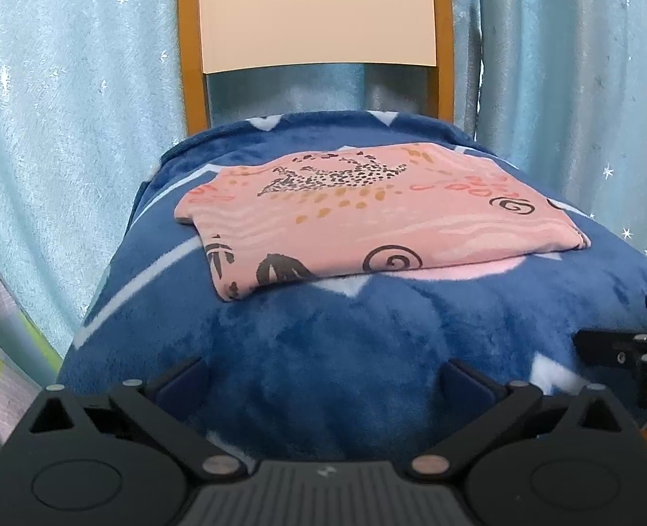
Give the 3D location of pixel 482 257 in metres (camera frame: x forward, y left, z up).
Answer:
(0.216, -0.103, 0.004)

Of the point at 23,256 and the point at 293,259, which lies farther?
the point at 23,256

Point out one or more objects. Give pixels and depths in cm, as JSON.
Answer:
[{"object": "blue blanket", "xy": [334, 355], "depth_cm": 16.9}, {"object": "chair", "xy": [317, 19], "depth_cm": 44.2}, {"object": "pink garment", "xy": [372, 220], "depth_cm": 23.3}]

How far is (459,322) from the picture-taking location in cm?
18.0

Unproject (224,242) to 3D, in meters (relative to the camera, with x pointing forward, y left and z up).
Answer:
(0.236, 0.067, 0.014)

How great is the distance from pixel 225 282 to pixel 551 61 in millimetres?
598

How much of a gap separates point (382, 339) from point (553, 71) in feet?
1.84

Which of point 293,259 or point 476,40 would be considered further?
point 476,40

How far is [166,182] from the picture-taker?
0.41 metres

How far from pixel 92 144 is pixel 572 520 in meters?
0.54

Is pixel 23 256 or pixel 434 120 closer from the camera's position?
pixel 23 256

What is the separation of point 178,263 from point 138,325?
5.6 centimetres

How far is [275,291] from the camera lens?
0.20m

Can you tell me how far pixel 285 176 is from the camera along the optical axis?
0.32 metres

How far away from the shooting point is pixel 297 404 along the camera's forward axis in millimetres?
152

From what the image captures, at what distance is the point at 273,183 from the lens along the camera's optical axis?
1.003ft

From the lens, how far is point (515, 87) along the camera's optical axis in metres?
0.50

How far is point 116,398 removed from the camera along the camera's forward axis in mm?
81
